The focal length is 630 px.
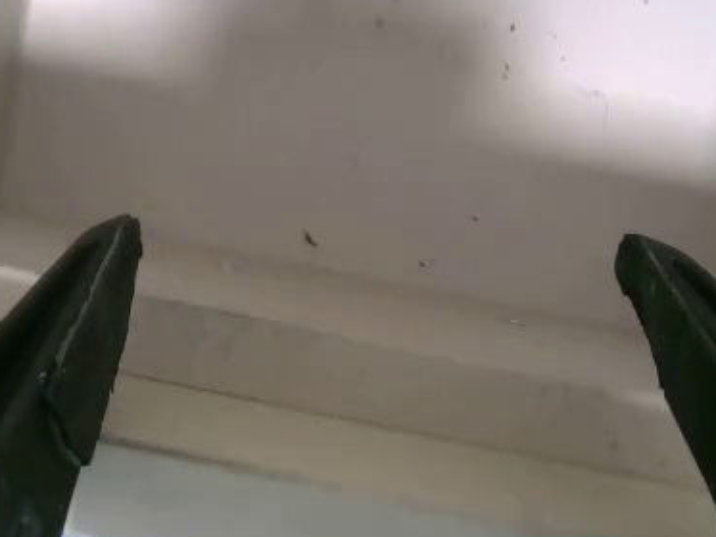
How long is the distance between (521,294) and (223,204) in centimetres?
13.6

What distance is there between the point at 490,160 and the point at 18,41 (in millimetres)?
210

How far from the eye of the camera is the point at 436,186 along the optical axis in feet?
0.891

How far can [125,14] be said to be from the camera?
10.42 inches

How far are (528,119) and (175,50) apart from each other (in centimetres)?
15.4

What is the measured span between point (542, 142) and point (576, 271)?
0.057m

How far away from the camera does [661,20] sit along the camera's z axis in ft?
0.855

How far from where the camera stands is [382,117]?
0.269 metres

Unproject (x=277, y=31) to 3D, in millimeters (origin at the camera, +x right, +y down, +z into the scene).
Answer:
(-35, -101, 265)

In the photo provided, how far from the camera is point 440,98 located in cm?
26.7

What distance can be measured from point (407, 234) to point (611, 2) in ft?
0.421

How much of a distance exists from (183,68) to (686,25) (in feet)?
0.696

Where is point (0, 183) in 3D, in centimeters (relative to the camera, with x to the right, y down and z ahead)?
(-15.7, -3.8, 26.8)

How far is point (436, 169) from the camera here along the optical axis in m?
0.271

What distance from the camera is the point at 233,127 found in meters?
0.270

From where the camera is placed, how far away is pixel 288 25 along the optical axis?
26.5cm

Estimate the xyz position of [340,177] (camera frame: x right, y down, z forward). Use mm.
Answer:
(-8, -40, 272)

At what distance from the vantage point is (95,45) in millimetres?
267
